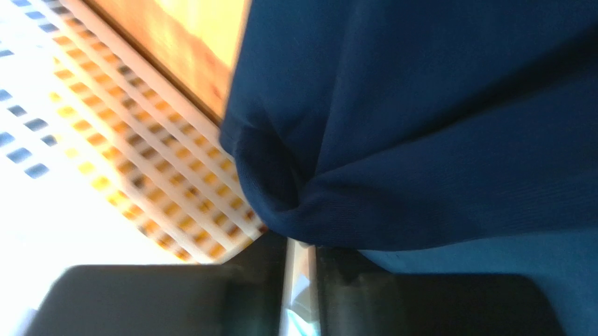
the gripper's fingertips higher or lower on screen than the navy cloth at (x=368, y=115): Lower.
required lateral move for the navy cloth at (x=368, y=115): Right.
